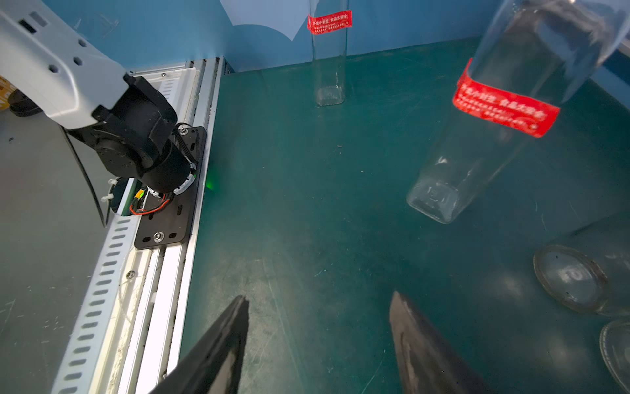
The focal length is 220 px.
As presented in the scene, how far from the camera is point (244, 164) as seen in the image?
37.4 centimetres

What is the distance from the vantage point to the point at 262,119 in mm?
424

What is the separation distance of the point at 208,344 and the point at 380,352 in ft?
0.763

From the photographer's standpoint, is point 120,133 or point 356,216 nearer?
point 120,133

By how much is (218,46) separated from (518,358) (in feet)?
2.300

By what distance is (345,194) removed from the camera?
1.096 feet

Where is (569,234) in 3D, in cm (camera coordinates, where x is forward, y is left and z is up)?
(28.5, -32.9, -6.1)

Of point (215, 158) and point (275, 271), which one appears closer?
point (275, 271)

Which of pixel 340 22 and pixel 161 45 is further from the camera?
pixel 161 45

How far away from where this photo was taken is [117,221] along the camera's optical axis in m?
0.333

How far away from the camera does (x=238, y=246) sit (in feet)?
1.002

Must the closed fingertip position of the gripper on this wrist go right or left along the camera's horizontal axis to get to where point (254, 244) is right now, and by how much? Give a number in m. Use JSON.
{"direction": "left", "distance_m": 0.085}

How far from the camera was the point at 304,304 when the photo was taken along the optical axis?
10.39 inches

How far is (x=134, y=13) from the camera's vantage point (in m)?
0.451

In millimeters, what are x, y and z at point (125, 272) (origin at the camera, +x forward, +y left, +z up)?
(294, 253, -110)

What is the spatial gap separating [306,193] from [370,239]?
0.371 ft

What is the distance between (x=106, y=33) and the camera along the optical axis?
474mm

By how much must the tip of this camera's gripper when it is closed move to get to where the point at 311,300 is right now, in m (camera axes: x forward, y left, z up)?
(0.171, 0.005, -0.079)

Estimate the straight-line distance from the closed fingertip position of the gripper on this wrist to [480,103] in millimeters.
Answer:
159

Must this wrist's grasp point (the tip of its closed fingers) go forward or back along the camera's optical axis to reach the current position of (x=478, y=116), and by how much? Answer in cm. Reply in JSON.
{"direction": "forward", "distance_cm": 6.0}

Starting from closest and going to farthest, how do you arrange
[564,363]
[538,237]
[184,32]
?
[564,363] < [538,237] < [184,32]

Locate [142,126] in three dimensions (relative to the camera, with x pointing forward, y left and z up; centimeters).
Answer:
(24.7, 19.4, 6.1)

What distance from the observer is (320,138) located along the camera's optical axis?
0.392 m

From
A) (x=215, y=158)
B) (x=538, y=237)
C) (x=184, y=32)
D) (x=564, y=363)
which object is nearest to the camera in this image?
(x=564, y=363)

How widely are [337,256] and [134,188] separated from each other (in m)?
0.342

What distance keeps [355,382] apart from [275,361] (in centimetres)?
8.6

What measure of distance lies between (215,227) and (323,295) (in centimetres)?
17.8
